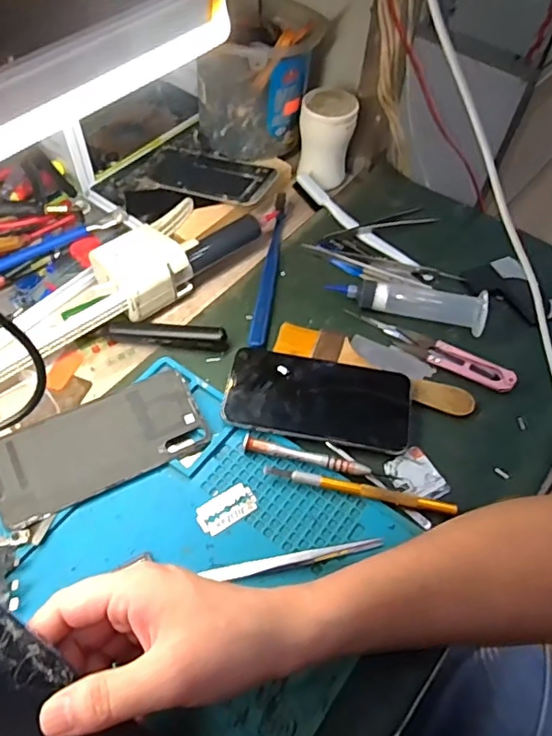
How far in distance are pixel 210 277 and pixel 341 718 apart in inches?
14.33

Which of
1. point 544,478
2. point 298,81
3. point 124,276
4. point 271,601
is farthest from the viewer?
point 298,81

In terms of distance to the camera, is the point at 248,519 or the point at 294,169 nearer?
the point at 248,519

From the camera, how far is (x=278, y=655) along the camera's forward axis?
0.26 meters

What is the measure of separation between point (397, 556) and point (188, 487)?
0.513ft

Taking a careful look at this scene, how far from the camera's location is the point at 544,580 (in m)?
0.31

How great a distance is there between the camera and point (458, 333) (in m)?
0.48

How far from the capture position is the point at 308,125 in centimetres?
55.2

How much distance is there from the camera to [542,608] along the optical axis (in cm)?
30.7

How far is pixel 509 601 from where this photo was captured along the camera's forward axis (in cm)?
30.6

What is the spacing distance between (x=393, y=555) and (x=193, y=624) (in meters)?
0.12

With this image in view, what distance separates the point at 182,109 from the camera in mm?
652

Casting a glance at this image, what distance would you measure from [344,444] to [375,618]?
149 mm

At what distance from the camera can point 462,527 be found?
0.32 meters

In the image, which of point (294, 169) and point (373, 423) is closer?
point (373, 423)

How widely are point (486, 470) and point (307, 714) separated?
21.1 centimetres

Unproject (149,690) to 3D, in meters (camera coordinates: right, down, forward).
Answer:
(-0.055, 0.141, 0.237)

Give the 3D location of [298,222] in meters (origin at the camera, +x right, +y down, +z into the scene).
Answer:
(0.022, -0.147, 0.566)

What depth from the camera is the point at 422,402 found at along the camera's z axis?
1.454ft

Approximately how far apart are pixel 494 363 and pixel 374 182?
246 mm

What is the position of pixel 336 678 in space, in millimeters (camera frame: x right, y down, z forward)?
(36, 185, 325)

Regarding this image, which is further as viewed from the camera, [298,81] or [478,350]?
[298,81]

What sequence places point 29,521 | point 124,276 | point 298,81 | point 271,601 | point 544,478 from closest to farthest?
point 271,601, point 29,521, point 544,478, point 124,276, point 298,81
